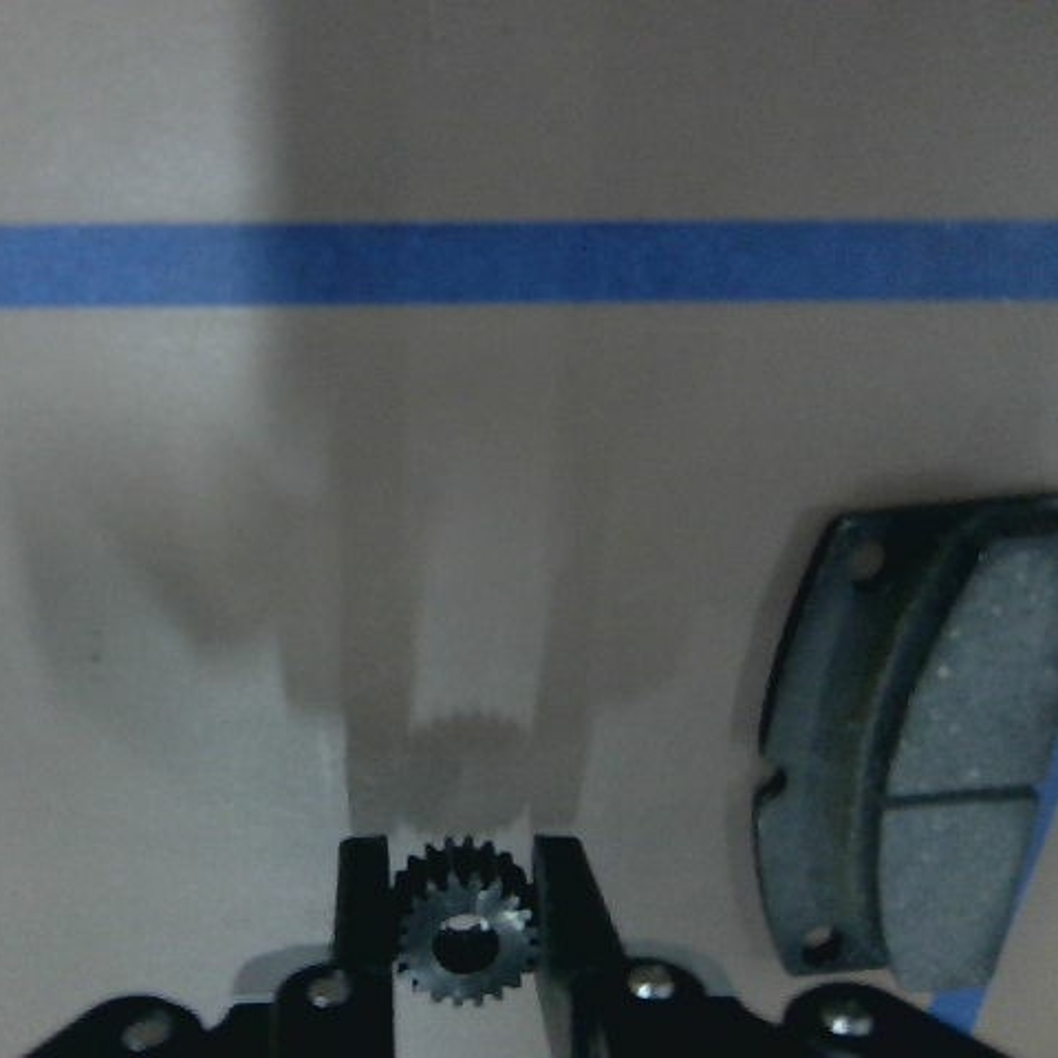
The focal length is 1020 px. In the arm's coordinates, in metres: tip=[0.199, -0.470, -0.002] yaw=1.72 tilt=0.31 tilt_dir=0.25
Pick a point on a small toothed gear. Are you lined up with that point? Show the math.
Small toothed gear: pixel (459, 946)
Where the gripper would land: (459, 899)
Gap right in the picture ≈ -0.002 m
Gap up in the picture ≈ 0.001 m
Picture right, in the arm's axes = (cos(yaw), sin(yaw)) = (cos(1.72), sin(1.72)) = (-0.149, 0.989)
Picture up, in the arm's axes = (-sin(yaw), cos(yaw)) = (-0.989, -0.149)
Move = gap right × picture right + gap up × picture up = -0.002 × (-0.149, 0.989) + 0.001 × (-0.989, -0.149) = (-0.001, -0.002) m
New position = tip + move = (0.199, -0.470) + (-0.001, -0.002) = (0.198, -0.472) m
Length of the move = √((-0.001)² + (-0.002)²) = 0.002 m
Lined up (within 0.02 m)? 0.002 < 0.02, so yes
